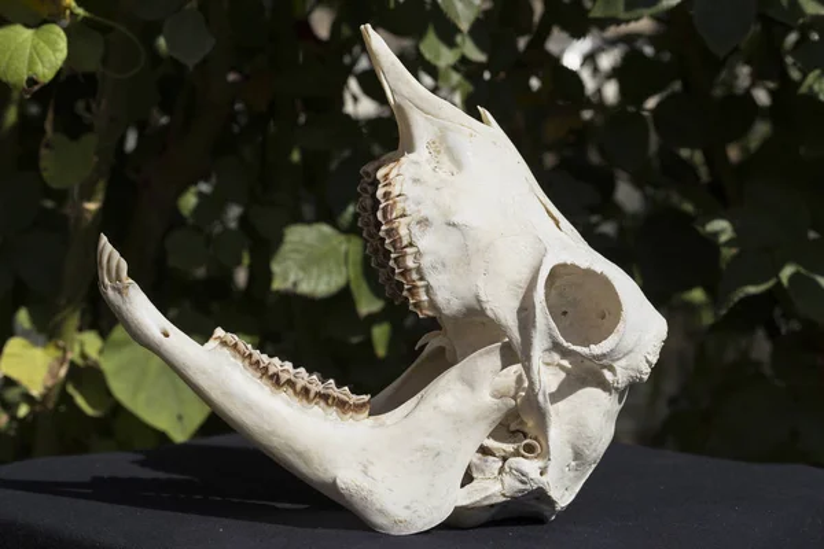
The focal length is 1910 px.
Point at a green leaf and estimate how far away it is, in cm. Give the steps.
Location: (150, 387)
Edge pixels: (106, 343), (197, 430)
Apparent size = √((197 - 106)² + (430 - 343)²) = 126 px
Actual size ≈ 7.3 cm
Depth = focal length · actual size / apparent size = 1910 · 7.3 / 126 = 110.7 cm
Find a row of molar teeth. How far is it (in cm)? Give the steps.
Location: (295, 380)
Edge pixels: (212, 336), (367, 416)
Apparent size = √((367 - 212)² + (416 - 336)²) = 174 px
Actual size ≈ 7.7 cm
Depth = focal length · actual size / apparent size = 1910 · 7.7 / 174 = 84.5 cm
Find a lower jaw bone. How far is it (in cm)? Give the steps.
Location: (324, 442)
Edge pixels: (102, 290), (464, 463)
Apparent size = √((464 - 102)² + (463 - 290)²) = 401 px
Actual size ≈ 17.5 cm
Depth = focal length · actual size / apparent size = 1910 · 17.5 / 401 = 83.4 cm
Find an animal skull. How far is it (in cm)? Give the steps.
Location: (473, 371)
Edge pixels: (217, 412), (629, 280)
Apparent size = √((629 - 217)² + (412 - 280)²) = 433 px
Actual size ≈ 19.1 cm
Depth = focal length · actual size / apparent size = 1910 · 19.1 / 433 = 84.3 cm
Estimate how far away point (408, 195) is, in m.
0.84
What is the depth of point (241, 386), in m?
0.83
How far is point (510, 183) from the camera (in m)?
0.86
